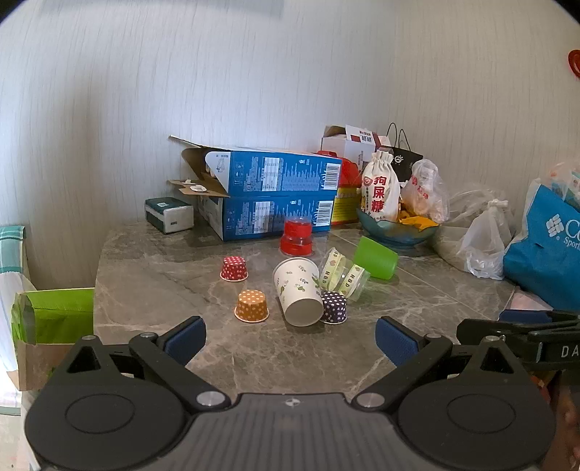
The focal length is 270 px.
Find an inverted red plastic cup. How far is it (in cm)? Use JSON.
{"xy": [296, 237], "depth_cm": 56.6}
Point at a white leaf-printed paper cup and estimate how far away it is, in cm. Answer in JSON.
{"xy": [298, 292], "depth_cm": 34.9}
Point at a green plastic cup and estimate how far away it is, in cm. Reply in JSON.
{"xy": [375, 258], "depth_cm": 48.9}
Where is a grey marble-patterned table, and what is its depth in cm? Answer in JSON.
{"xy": [152, 275], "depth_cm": 44.3}
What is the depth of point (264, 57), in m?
0.696
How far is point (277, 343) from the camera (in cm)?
33.1
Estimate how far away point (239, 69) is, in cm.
67.7
